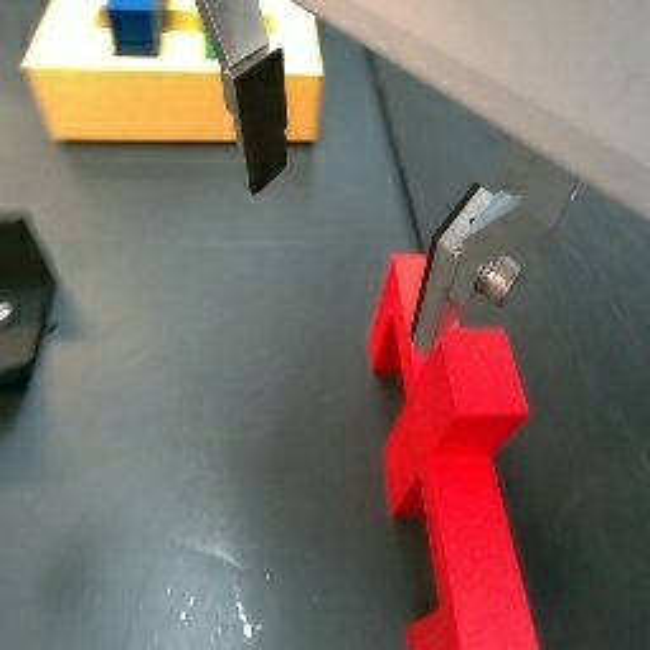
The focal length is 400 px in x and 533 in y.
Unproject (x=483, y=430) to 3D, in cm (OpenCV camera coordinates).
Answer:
(6.7, 3.2, 16.0)

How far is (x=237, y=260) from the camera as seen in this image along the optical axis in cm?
30.4

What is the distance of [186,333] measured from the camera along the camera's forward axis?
0.271 meters

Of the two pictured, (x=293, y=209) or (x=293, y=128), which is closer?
(x=293, y=209)

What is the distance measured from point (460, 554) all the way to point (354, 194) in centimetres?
24.9

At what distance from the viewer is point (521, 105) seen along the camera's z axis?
65mm

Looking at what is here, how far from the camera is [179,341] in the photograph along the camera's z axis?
0.268 meters

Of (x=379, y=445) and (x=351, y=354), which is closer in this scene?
(x=379, y=445)

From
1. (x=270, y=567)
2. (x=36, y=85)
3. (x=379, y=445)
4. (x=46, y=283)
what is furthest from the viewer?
(x=36, y=85)

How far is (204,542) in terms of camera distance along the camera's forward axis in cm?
21.4

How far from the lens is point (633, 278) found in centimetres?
21.0

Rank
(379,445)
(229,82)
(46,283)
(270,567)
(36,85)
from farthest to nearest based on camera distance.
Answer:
(36,85) > (46,283) > (379,445) > (270,567) > (229,82)

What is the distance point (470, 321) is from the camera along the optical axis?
270 millimetres

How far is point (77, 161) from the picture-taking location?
1.100 ft

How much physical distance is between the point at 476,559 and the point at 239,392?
0.155 metres

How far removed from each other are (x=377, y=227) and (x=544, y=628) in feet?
0.765

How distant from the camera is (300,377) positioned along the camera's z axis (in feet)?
0.870

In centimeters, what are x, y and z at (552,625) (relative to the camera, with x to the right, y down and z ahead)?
(11.7, 11.2, 19.5)

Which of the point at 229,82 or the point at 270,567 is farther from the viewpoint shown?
the point at 270,567

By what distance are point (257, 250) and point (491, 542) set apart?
220 millimetres

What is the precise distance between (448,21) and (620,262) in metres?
0.208

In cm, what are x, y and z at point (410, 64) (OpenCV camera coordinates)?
(1.8, -3.8, 7.7)

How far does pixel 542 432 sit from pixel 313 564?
139 mm
